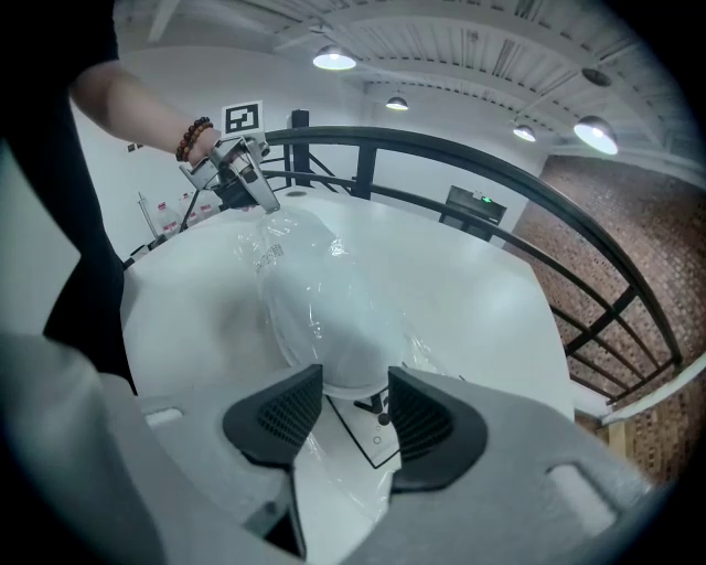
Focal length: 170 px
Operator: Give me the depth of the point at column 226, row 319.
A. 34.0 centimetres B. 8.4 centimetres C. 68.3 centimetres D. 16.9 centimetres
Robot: D
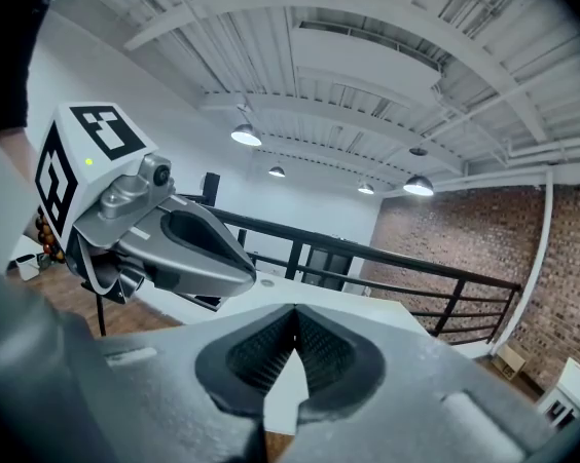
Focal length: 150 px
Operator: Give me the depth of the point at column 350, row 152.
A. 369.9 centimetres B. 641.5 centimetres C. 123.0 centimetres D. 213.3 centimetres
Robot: A
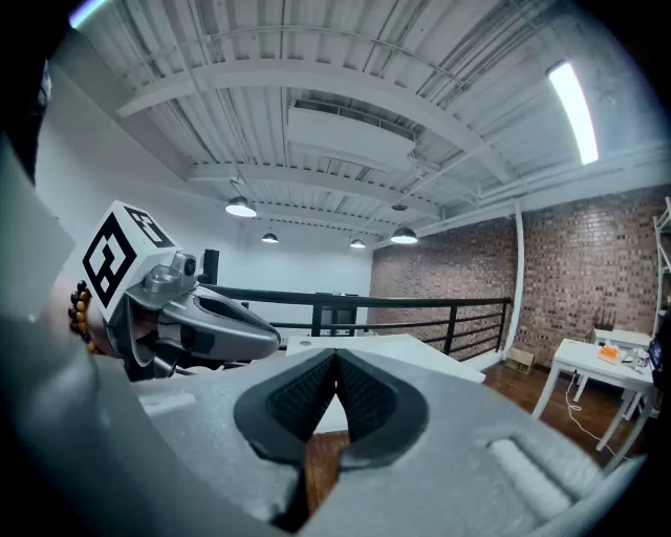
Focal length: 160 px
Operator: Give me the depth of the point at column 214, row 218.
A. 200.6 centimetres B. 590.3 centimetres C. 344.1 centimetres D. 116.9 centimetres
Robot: C
